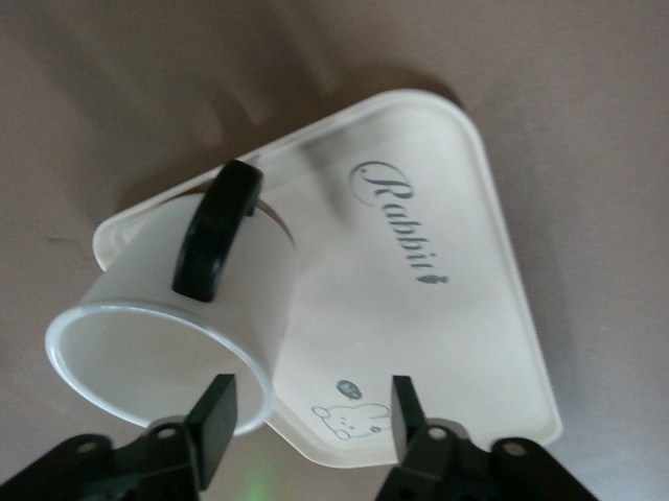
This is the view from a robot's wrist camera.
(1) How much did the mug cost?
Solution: The photo doesn't show the mug's price, so I can't tell.
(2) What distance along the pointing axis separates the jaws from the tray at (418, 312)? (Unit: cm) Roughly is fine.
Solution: 9
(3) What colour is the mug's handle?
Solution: Black
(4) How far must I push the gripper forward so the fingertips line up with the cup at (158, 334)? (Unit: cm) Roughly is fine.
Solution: 5
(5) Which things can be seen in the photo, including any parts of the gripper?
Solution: A mug, a tray and two gripper fingers
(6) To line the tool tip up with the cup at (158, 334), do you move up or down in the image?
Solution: up
